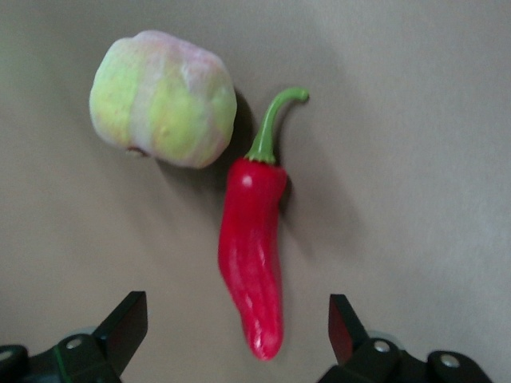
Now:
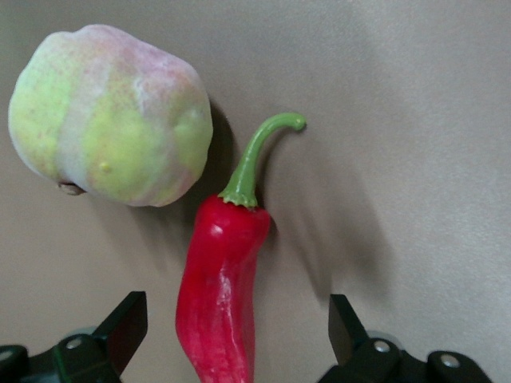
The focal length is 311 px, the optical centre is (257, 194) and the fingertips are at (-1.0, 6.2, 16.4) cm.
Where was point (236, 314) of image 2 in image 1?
[266, 250]
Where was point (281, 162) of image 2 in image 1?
[292, 128]
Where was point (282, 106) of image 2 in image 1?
[289, 83]
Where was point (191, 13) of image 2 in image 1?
[211, 18]
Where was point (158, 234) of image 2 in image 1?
[194, 201]
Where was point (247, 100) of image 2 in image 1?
[261, 82]
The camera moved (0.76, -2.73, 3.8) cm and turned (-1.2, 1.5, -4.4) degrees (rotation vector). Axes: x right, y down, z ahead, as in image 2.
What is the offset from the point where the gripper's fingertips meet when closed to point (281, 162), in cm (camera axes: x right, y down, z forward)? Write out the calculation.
Same point in image 1: (292, 128)
Lens distortion: small
Without the rotation = (292, 128) rotated by (1.2, -1.5, 4.4) degrees = (289, 124)
Shift in y = 124 − 162 = -38 px
Pixels from centre = 124 − 194 = -70 px
Depth = (focal length × move down − pixels from centre × move ahead) ÷ shift = (311 × (-2.73) − (-70) × 3.8) ÷ (-38) = (-849.03 − (-266)) ÷ (-38) = -583.03 ÷ (-38) = 15.3 cm
Right of the camera = (x − centre x) × depth ÷ focal length = (281 − 257) × 15.3 ÷ 311 = 1.2 cm
Down from the camera = (y − centre y) × depth ÷ focal length = (162 − 194) × 15.3 ÷ 311 = -1.6 cm
From the fingertips = (right, down, depth) − fingertips = (1.2, -1.6, 15.3) − (-1.0, 6.2, 16.4) = (2.2, -7.8, -1.1) cm
Between the fingers? no
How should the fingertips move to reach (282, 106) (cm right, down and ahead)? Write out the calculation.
Same point in image 1: (289, 83)
Lens distortion: small
Without the rotation = (289, 83) rotated by (1.2, -1.5, 4.4) degrees = (290, 78)
Shift in y = 78 − 106 = -28 px
Pixels from centre = 78 − 194 = -116 px
Depth = (focal length × move down − pixels from centre × move ahead) ÷ shift = (311 × (-2.73) − (-116) × 3.8) ÷ (-28) = (-849.03 − (-440.8)) ÷ (-28) = -408.23 ÷ (-28) = 14.6 cm
Right of the camera = (x − centre x) × depth ÷ focal length = (282 − 257) × 14.6 ÷ 311 = 1.2 cm
Down from the camera = (y − centre y) × depth ÷ focal length = (106 − 194) × 14.6 ÷ 311 = -4.1 cm
From the fingertips = (right, down, depth) − fingertips = (1.2, -4.1, 14.6) − (-1.0, 6.2, 16.4) = (2.2, -10.3, -1.8) cm
Between the fingers? no
